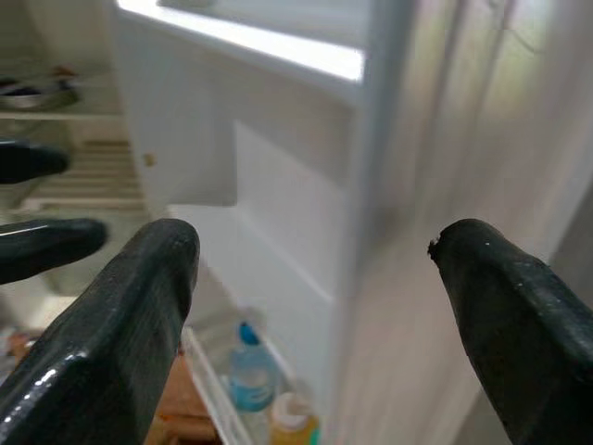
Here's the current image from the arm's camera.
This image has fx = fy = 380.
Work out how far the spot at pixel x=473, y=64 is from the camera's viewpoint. 9.7 centimetres
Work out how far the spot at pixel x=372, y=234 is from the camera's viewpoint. 11.2 centimetres
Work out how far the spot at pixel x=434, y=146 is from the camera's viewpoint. 10.5 centimetres
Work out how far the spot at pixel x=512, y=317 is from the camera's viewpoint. 6.9 centimetres
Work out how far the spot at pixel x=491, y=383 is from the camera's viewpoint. 7.7 centimetres
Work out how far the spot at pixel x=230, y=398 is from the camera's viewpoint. 44.8 centimetres
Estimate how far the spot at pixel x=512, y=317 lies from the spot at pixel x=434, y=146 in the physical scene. 5.2 centimetres
